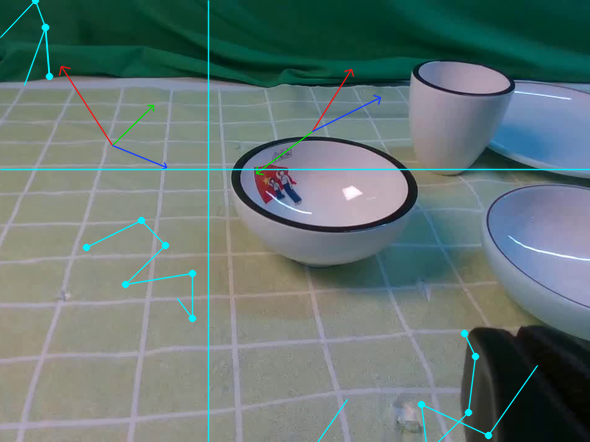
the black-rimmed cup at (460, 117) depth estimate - 40 centimetres
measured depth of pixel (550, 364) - 10 centimetres
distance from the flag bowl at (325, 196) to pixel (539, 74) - 39 centimetres
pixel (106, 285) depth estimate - 32 centimetres
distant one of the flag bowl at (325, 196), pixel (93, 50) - Pixel (93, 50)
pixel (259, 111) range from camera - 53 centimetres
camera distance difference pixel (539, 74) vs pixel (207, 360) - 36 centimetres
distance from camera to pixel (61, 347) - 28 centimetres
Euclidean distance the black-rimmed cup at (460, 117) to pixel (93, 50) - 38 centimetres
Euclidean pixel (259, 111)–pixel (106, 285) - 27 centimetres
